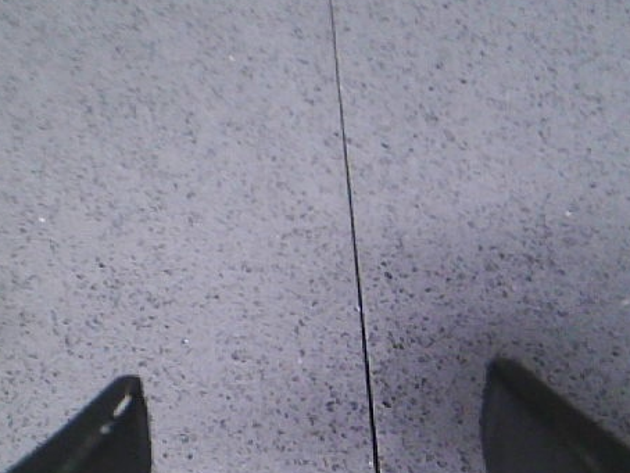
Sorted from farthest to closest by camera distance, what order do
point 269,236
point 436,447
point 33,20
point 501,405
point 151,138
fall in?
1. point 33,20
2. point 151,138
3. point 269,236
4. point 436,447
5. point 501,405

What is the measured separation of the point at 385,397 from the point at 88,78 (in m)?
0.218

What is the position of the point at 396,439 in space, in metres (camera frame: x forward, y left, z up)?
(0.284, -0.034, -0.084)

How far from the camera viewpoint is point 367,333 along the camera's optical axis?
0.980 feet

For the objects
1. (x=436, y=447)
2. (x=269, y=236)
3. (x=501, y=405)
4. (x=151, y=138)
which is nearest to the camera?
(x=501, y=405)

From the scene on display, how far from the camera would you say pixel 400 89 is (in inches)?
13.12

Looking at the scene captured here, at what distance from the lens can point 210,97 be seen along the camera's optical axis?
0.342 m

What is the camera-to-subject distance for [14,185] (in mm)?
338

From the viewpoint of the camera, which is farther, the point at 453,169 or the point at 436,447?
the point at 453,169

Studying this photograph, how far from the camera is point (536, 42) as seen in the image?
0.333 metres

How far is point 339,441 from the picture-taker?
286mm

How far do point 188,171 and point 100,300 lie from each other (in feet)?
0.240

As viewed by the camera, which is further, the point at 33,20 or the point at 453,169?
the point at 33,20

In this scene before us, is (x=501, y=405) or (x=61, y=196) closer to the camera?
(x=501, y=405)

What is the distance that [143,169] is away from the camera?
1.094 ft

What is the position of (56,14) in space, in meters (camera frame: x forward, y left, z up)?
(0.366, 0.139, 0.119)

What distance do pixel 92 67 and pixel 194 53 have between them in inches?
2.13

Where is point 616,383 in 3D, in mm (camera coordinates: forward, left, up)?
(282, -123, -60)

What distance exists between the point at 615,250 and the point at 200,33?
0.226m

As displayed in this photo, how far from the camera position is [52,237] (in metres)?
0.327

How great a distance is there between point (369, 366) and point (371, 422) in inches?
0.90

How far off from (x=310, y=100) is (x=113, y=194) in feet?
0.349

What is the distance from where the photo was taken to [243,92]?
34.1cm
